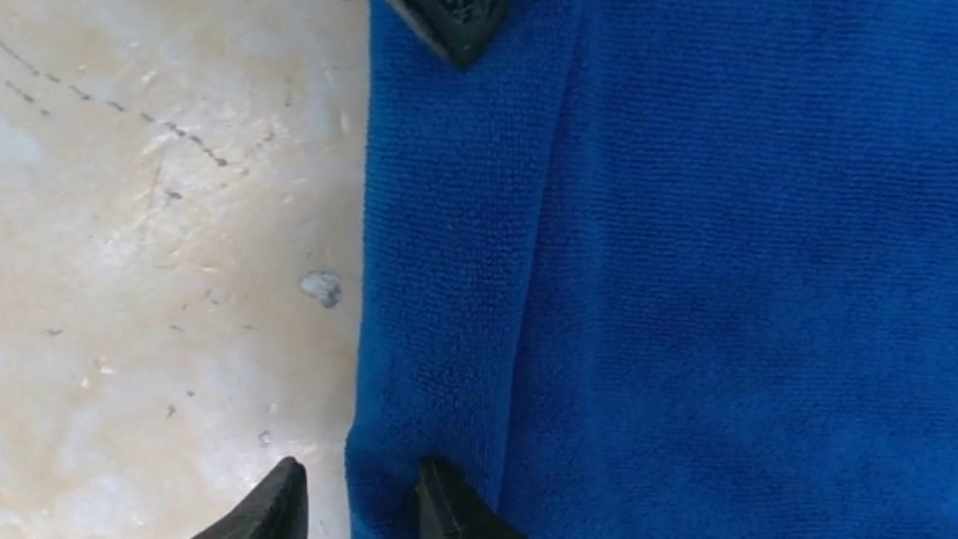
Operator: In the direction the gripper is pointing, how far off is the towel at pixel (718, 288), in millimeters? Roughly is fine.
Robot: 25mm
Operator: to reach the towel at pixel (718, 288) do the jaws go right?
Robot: Yes
